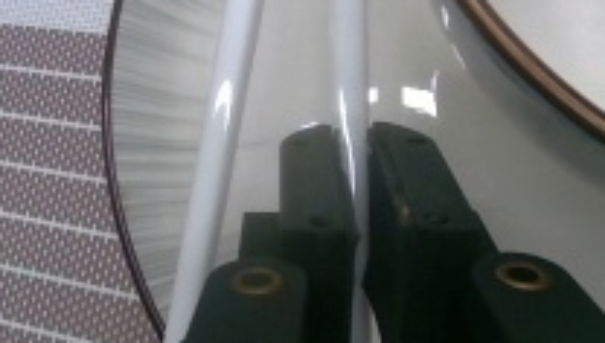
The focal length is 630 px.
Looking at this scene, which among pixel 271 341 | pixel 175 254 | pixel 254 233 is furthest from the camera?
pixel 175 254

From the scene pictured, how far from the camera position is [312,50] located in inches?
5.20

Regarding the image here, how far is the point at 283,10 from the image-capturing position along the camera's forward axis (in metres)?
0.134

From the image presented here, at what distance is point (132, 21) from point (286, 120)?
37 millimetres

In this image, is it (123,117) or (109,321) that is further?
(109,321)

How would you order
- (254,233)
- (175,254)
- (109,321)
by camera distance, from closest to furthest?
(254,233), (175,254), (109,321)

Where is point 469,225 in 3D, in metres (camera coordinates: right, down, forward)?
(0.019, 0.006, 0.074)

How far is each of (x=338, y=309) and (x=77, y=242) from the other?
0.099 meters

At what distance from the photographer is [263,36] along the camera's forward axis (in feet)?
0.443

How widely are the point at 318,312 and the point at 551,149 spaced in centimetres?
7.4

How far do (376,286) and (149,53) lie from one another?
0.071m

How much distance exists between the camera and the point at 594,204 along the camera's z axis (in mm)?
125

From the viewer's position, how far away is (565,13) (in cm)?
12.0

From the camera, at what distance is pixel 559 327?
62 millimetres

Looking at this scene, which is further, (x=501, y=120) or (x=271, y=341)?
(x=501, y=120)

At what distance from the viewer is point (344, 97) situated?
9.4 centimetres

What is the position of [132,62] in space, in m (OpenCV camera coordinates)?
(-0.034, -0.022, 0.126)

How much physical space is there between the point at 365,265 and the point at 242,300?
30 millimetres

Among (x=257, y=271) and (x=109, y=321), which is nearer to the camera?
(x=257, y=271)

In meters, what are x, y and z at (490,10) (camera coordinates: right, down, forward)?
(0.020, -0.017, 0.067)

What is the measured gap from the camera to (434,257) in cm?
7.4

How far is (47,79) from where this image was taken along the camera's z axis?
0.539 ft

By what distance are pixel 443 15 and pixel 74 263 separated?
0.344 feet
